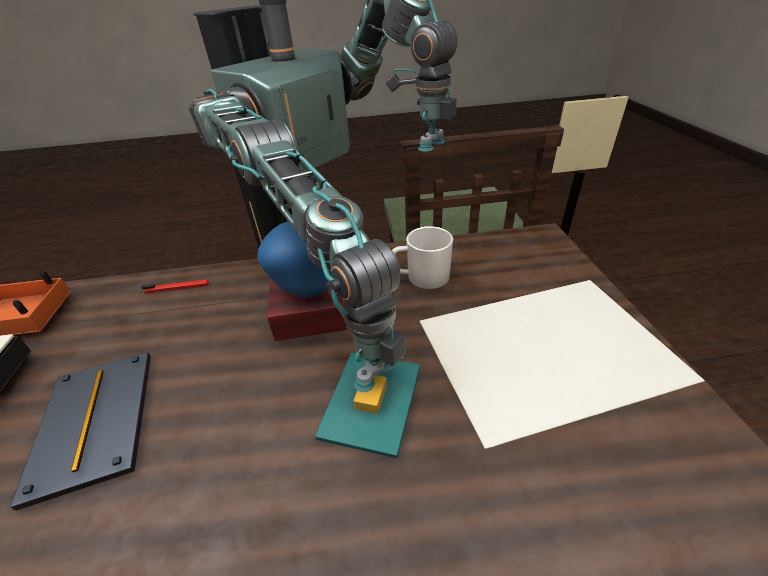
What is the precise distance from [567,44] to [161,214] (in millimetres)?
4280

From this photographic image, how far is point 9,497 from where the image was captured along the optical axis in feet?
1.689

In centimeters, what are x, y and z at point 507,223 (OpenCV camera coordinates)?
(40.2, -21.0, 128.7)

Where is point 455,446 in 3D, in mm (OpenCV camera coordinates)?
(97, 215, 536)

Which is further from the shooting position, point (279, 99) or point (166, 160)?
point (166, 160)

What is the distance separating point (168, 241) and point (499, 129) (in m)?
3.033

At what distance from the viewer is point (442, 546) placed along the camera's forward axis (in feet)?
1.461

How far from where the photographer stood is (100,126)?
405.6 centimetres

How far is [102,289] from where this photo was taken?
85.6 cm

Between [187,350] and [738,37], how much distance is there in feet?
13.683

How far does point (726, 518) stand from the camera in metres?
0.452

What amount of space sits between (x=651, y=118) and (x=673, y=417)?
4.237 meters

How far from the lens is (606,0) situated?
13.006ft

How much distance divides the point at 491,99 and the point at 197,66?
3.063m

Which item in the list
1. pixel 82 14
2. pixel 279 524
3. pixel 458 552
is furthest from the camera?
pixel 82 14

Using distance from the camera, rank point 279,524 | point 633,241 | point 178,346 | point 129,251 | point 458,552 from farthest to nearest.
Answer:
point 129,251, point 633,241, point 178,346, point 279,524, point 458,552

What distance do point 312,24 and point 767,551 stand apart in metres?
4.482

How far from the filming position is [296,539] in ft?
1.505

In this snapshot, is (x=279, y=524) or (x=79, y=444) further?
(x=79, y=444)

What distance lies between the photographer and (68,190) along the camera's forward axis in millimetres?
3198

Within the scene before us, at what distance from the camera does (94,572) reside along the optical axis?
444mm

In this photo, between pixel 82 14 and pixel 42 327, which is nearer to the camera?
pixel 42 327

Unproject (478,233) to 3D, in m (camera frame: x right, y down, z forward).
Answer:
(0.227, -0.131, 0.949)
